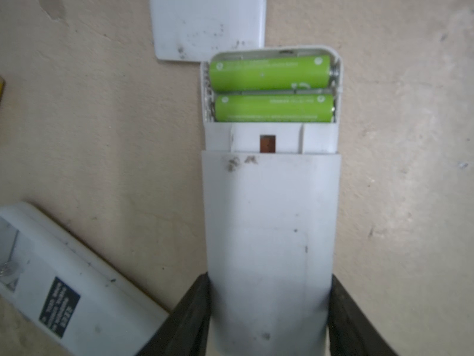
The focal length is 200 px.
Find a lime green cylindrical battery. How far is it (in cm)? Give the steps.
Location: (291, 72)
Edge pixels: (209, 77), (331, 71)
Span in the image = sqrt((331 - 209)^2 + (77 - 71)^2) = 122 px
Actual span: about 4.3 cm
Depth = focal length * actual span / span in the image = 200 * 4.3 / 122 = 7.0 cm
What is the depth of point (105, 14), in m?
0.09
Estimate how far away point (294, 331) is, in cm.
7.7
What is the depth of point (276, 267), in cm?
7.3
